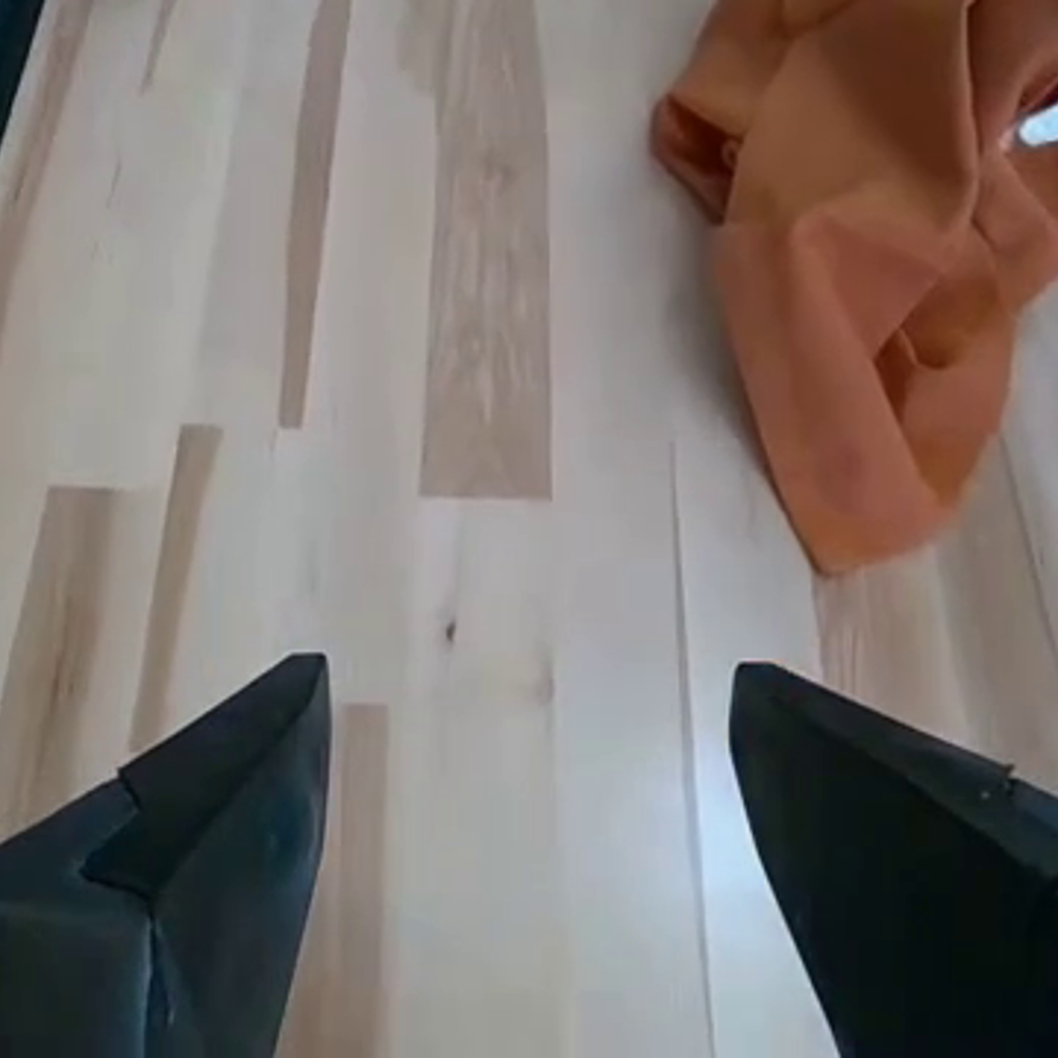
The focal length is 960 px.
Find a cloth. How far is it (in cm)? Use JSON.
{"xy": [841, 107], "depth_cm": 32.7}
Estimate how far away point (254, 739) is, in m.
0.082
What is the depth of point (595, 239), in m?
0.382
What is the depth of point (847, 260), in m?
0.305
